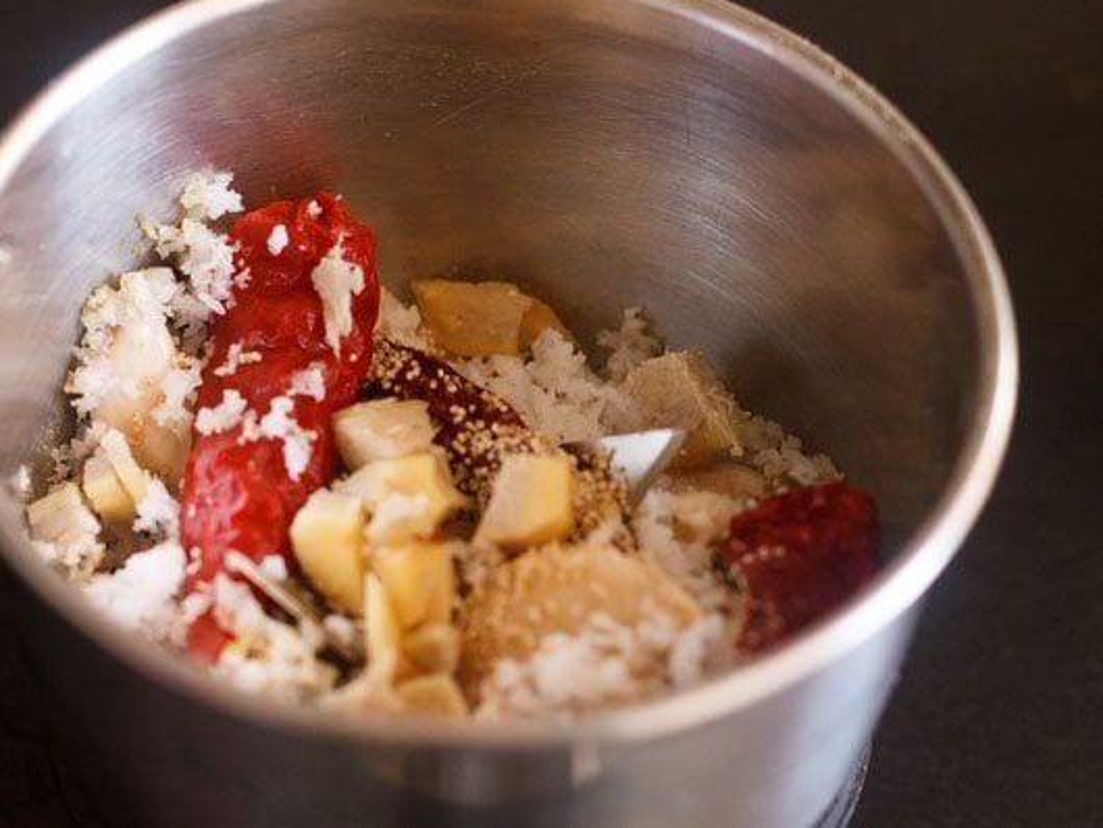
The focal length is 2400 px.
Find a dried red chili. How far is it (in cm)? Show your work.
Location: (275, 385)
Opposite edges: (204, 656), (325, 194)
Size in pixels = √((325 − 204)² + (656 − 194)²) = 478 px
Physical size ≈ 4.9 cm
Distance = focal length × physical size / size in pixels = 2400 × 4.9 / 478 = 24.6 cm
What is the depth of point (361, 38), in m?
0.251
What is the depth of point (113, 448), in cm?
24.3
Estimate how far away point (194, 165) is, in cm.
25.5
